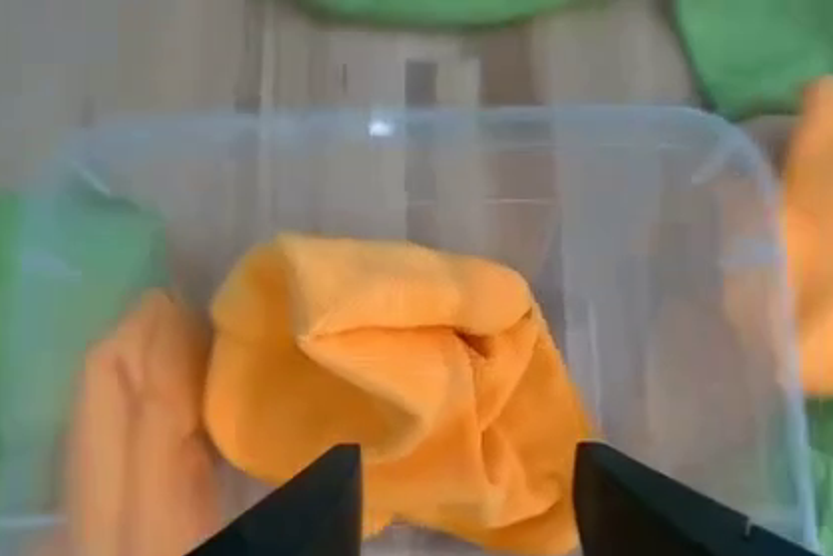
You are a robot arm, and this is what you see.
Query: Which half of the picture (left or right) would you mask so that the fuzzy bright green microfiber towel seen at (48, 268) stays visible?
Result: Right.
Query: Assuming x increases rightward, does the fuzzy bright green microfiber towel seen at (48, 268) have a smaller x-coordinate than the image's centre pixel?
Result: Yes.
